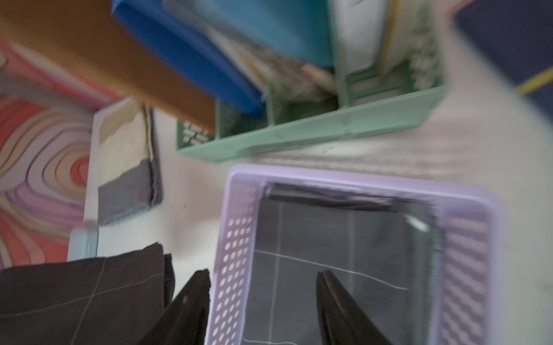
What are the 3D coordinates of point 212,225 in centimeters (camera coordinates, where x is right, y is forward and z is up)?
(-10.2, 35.3, -9.1)

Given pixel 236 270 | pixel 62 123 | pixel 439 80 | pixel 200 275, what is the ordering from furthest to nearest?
pixel 62 123 → pixel 236 270 → pixel 439 80 → pixel 200 275

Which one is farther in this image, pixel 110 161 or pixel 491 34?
pixel 110 161

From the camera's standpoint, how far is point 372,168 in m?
0.25

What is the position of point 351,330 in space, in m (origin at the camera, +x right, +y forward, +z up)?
(0.026, 0.061, -0.046)

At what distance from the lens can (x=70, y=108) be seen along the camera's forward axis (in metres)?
0.58

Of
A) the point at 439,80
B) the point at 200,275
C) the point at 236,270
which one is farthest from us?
the point at 236,270

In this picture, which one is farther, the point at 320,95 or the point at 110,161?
the point at 110,161

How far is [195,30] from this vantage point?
0.17m

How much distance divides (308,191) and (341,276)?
102 mm

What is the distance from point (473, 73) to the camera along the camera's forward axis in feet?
0.74

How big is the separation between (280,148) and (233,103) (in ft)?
0.30

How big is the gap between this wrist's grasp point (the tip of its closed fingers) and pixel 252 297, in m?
0.21

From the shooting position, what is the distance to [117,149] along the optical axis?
0.52 meters

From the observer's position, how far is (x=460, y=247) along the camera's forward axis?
186mm

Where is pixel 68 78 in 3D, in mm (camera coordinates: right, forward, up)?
(-553, 533, 241)

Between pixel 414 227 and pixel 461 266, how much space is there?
46mm

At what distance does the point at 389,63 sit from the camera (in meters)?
0.24

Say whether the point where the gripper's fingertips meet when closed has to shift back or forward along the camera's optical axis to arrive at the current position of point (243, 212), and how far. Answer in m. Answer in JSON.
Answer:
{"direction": "forward", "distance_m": 0.165}

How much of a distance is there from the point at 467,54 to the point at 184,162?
46.4 cm

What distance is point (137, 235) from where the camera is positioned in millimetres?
439

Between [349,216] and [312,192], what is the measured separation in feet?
0.17

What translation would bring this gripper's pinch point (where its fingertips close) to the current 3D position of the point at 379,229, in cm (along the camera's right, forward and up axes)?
(12.7, 12.8, -1.1)

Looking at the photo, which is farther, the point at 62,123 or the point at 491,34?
the point at 62,123

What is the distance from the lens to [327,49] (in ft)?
0.68

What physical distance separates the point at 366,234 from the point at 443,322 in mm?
106

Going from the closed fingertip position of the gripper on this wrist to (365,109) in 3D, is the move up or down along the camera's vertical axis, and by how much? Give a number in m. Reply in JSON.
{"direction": "up", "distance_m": 0.109}
